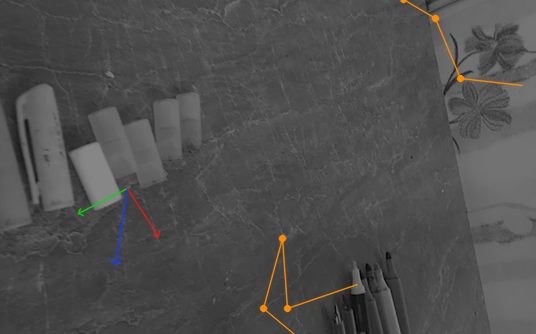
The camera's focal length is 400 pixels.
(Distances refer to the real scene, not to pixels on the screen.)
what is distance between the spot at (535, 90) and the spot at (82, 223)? 0.716m
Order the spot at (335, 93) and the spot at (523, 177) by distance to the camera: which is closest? The spot at (335, 93)
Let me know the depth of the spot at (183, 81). 0.277m
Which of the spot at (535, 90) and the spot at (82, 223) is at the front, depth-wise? The spot at (82, 223)
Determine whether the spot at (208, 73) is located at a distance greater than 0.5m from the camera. No
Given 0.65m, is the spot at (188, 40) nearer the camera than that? Yes
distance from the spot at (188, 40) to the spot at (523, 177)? 0.640m
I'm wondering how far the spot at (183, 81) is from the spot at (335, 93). 0.190m
